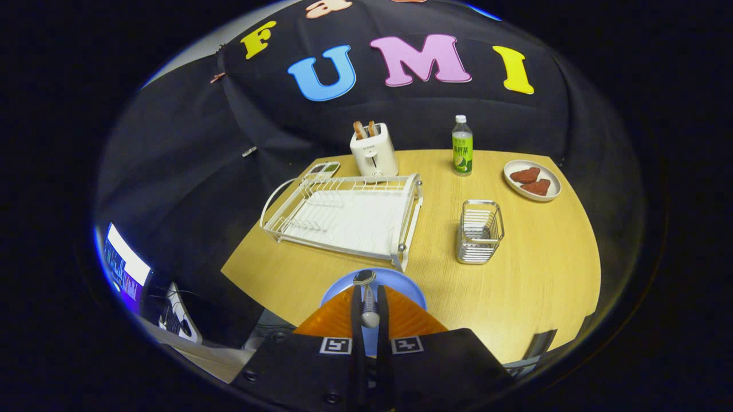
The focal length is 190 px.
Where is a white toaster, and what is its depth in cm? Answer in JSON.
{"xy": [374, 151], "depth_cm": 53.2}
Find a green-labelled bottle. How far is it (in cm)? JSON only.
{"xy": [462, 146], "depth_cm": 46.3}
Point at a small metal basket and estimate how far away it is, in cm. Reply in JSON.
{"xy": [480, 232], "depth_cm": 36.4}
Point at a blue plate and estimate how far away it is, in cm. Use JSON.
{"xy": [404, 283], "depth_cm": 33.6}
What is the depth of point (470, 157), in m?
0.488
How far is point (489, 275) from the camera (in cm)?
29.3
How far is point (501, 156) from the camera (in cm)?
56.4
